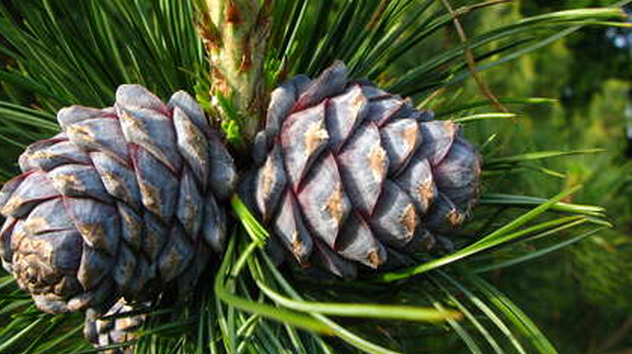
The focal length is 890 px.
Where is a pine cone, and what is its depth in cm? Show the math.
Position in the image: (116, 204)
Opposite edges: (14, 276), (213, 134)
Apparent size = sqrt((213 - 14)^2 + (276 - 134)^2) = 244 px
Physical size: about 6.3 cm
Depth = focal length * physical size / apparent size = 890 * 6.3 / 244 = 23.0 cm
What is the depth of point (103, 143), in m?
0.23
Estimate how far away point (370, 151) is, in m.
0.23
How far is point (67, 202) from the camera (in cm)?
22.3
